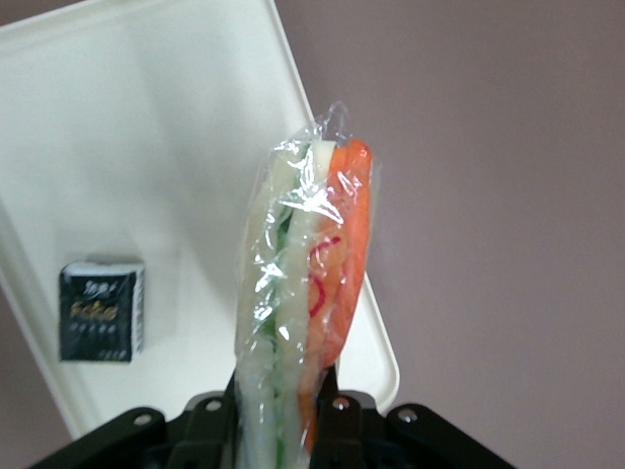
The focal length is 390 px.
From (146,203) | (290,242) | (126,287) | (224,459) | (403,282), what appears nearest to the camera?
(224,459)

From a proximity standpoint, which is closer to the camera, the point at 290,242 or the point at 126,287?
the point at 290,242

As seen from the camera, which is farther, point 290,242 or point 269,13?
point 269,13

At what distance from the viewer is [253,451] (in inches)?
4.83

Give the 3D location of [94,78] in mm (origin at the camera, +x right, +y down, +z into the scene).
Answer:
(-167, -120, 299)

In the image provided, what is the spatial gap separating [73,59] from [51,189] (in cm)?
10.2

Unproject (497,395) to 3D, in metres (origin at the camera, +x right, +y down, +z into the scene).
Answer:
(0.170, 0.148, 0.353)

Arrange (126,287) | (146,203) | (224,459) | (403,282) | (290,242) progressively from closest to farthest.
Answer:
(224,459) < (290,242) < (126,287) < (146,203) < (403,282)

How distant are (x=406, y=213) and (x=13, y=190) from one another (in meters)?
0.313

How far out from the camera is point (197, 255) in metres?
0.317

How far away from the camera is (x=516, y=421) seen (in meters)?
0.357

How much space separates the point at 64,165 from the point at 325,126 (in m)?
0.207

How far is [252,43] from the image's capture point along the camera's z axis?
30.5 cm

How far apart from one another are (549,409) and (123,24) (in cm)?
49.2

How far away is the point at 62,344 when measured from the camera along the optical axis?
289mm

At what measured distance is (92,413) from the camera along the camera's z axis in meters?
0.322

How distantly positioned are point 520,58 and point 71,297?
15.89 inches

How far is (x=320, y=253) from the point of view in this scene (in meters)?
0.140

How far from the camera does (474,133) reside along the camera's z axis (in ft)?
1.074

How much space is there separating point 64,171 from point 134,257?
0.279 ft

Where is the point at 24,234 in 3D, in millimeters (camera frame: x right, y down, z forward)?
(-226, 0, 305)

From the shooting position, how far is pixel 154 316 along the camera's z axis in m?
0.319

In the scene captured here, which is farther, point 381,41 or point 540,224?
point 540,224
